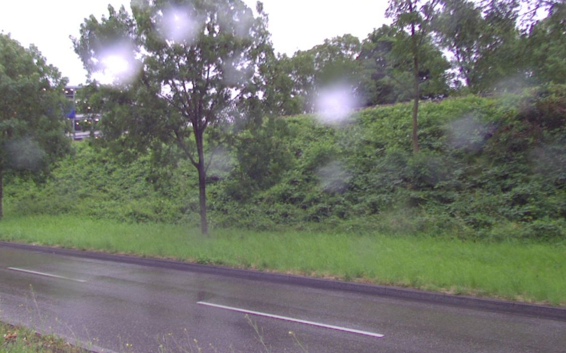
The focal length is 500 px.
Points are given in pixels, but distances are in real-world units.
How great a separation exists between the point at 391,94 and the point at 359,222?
33770 millimetres

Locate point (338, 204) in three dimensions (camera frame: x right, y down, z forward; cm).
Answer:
(209, 105, 2012)

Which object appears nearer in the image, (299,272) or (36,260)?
(299,272)

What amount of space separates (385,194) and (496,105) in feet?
24.4

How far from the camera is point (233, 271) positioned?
11250 millimetres

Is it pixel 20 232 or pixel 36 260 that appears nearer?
pixel 36 260

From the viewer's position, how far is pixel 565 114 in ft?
65.6

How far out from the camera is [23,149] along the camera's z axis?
22.7m

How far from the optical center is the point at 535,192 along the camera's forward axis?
16.3 m

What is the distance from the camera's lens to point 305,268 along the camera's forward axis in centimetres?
1087

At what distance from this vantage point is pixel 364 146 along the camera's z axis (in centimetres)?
2338

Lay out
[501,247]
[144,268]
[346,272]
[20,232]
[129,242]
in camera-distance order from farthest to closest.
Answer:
1. [20,232]
2. [129,242]
3. [501,247]
4. [144,268]
5. [346,272]

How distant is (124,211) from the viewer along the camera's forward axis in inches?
934

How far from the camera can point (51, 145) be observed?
23874 millimetres

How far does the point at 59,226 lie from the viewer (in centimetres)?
2132

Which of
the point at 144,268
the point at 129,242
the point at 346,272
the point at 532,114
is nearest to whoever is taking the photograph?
the point at 346,272

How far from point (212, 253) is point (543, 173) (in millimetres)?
11387

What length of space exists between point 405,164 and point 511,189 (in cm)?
424

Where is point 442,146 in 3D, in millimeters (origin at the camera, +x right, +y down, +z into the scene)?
(6176, -1144, 21272)

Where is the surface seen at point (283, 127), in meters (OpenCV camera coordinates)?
(-0.03, -1.43, 15.22)

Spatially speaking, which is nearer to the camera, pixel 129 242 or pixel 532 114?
pixel 129 242

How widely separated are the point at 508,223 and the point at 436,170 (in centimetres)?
403

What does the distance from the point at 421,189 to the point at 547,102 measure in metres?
7.00
